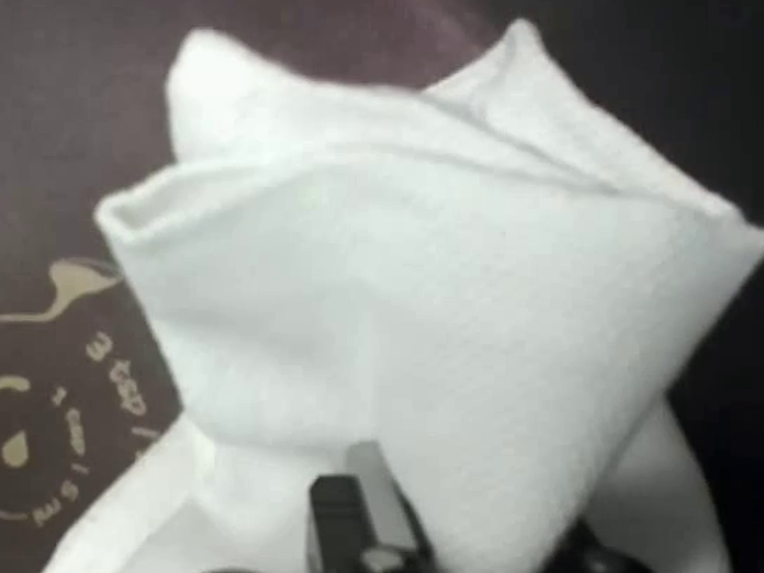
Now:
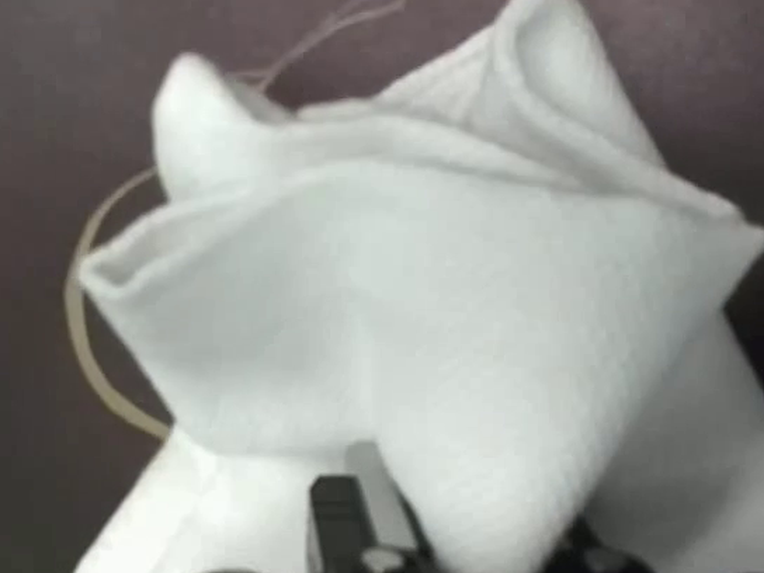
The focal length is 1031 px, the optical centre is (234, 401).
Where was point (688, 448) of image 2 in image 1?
out of view
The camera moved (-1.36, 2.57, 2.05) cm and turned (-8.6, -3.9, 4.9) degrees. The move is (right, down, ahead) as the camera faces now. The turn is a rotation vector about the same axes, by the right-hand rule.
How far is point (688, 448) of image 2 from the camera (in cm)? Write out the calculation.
Same point in image 1: out of view, so can't triangulate
Estimated depth ≈ 15.8 cm
